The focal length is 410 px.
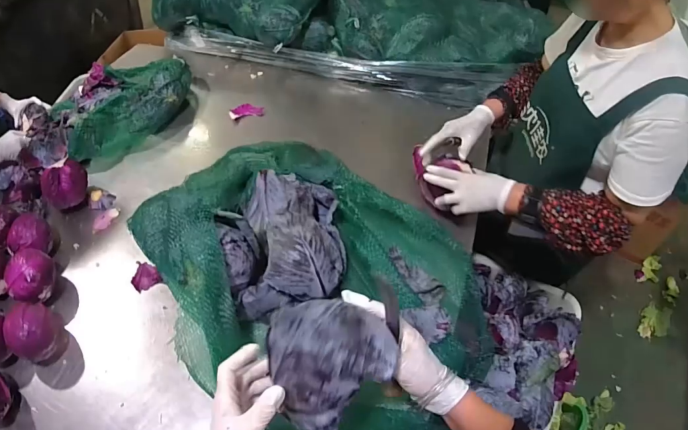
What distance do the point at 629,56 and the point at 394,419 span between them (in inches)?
27.17

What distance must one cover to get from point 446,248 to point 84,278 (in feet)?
2.397

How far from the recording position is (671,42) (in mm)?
469

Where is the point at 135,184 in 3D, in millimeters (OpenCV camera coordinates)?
(-501, -61, 891)

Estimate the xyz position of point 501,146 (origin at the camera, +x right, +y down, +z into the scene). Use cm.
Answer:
(41.8, -16.9, 100.5)

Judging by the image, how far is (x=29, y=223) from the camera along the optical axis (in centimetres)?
65.6

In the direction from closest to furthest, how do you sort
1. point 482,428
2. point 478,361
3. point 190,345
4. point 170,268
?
point 482,428, point 190,345, point 170,268, point 478,361

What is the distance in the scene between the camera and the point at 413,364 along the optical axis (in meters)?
0.400

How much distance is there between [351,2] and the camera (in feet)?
3.654

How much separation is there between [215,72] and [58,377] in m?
0.990

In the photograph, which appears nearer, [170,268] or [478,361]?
[170,268]

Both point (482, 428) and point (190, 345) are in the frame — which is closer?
point (482, 428)

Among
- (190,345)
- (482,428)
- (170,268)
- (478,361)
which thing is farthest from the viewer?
(478,361)

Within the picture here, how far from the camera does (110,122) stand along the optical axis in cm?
91.8

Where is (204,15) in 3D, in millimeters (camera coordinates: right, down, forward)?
(-445, -627, 1130)

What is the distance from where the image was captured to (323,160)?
892 millimetres

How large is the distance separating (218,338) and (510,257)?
0.758m

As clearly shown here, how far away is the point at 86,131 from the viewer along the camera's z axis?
2.847ft

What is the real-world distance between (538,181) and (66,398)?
0.965 metres

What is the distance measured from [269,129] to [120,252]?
0.519 m

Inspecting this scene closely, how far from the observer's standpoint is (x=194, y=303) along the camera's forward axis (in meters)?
0.576

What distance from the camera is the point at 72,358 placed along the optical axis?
0.591m

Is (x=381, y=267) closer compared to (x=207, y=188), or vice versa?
(x=207, y=188)
